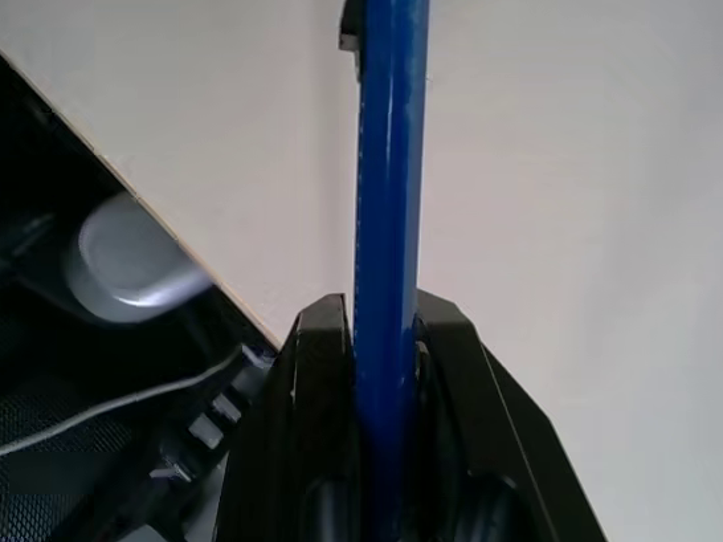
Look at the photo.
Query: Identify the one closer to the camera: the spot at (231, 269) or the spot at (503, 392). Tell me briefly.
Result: Should be the spot at (503, 392).
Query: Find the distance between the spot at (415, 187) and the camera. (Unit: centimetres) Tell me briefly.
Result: Somewhere near 6.8 cm.
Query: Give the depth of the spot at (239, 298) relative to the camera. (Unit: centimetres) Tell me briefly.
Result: Around 20.3 cm.
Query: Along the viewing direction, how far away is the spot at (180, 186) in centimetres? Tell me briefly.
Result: Maybe 19.0 cm.
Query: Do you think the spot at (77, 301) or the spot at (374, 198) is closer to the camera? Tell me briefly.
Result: The spot at (374, 198) is closer to the camera.
